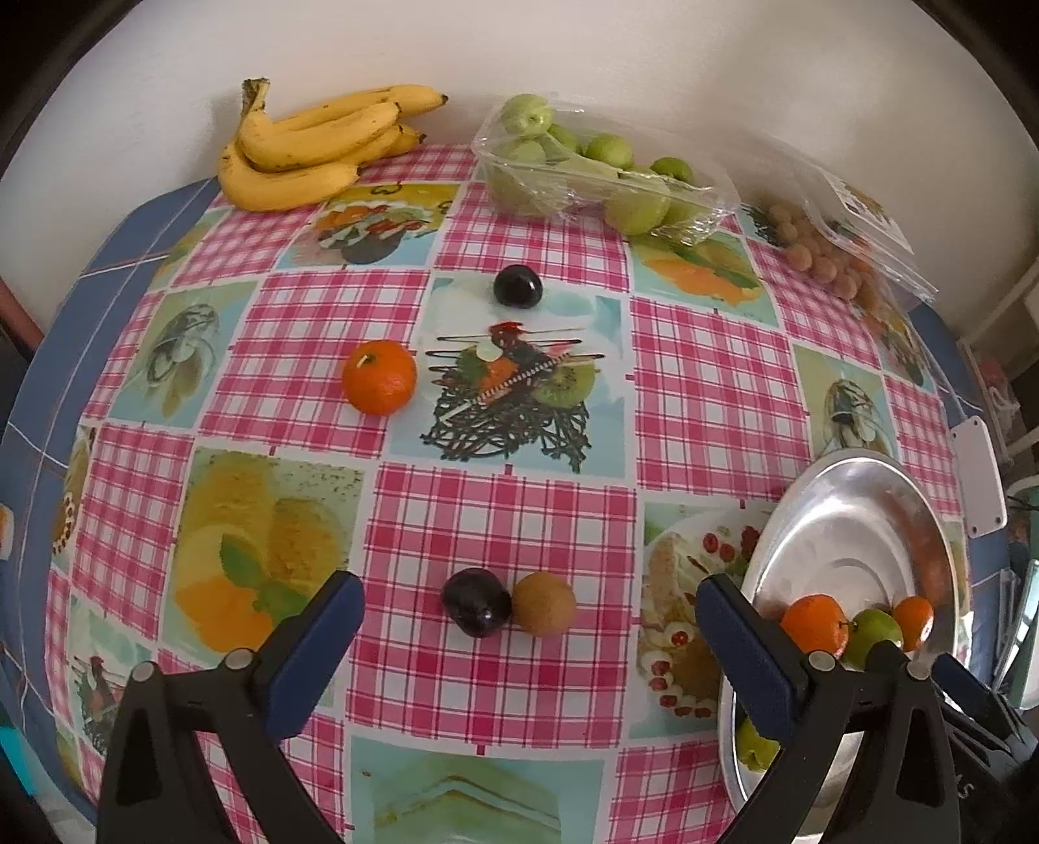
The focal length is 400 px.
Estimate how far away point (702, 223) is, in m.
0.220
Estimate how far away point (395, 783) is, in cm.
12.7
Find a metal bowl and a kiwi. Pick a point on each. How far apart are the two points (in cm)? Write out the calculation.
Metal bowl: pixel (856, 534), depth ~ 18.5 cm
Kiwi: pixel (571, 382), depth ~ 20.5 cm
Difference in the image plane ~ 20.6 cm
Depth difference = 20.5 - 18.5 = 2.0 cm
Straight-line distance = sqrt(difference in the image plane**2 + depth difference**2) = sqrt(20.6**2 + 2.0**2) = 20.7 cm
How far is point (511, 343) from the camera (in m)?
0.212
